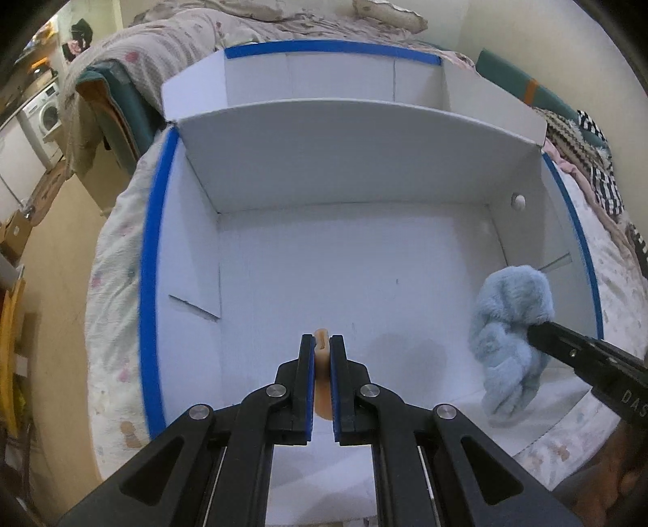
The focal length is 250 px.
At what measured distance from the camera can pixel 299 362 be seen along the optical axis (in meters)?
0.097

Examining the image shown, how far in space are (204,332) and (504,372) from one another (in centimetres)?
20.4

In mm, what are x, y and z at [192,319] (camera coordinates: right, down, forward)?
(-85, 29, 147)

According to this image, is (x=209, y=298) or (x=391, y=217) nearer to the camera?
(x=209, y=298)

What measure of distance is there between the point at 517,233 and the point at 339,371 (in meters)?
0.275

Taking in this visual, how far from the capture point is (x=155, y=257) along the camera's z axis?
0.106 metres

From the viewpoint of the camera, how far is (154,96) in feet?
0.932

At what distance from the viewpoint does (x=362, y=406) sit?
7.5cm

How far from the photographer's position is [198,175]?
0.175 metres

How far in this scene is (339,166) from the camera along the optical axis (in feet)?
0.645

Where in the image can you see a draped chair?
(105, 106)

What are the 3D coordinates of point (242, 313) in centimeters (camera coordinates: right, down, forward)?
(-7.0, 3.3, 21.3)

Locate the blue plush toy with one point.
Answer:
[508,324]

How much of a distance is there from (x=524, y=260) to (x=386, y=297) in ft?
0.587

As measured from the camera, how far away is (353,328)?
214 millimetres

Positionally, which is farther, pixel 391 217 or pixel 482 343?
pixel 391 217

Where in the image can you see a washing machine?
(45, 114)

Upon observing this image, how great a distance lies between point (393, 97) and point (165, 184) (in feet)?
1.176

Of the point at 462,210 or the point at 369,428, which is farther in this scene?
the point at 462,210

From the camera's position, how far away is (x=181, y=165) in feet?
0.452
